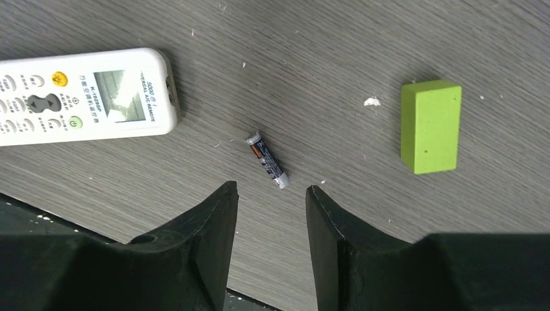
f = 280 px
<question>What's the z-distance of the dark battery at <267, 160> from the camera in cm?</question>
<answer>18.7</answer>
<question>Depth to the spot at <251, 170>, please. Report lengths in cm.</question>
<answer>19.9</answer>
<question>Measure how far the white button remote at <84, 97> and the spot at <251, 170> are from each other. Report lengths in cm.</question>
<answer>10.9</answer>
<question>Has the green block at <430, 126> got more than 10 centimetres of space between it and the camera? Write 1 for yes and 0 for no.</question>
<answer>1</answer>
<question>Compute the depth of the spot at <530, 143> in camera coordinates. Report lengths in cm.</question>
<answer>18.4</answer>
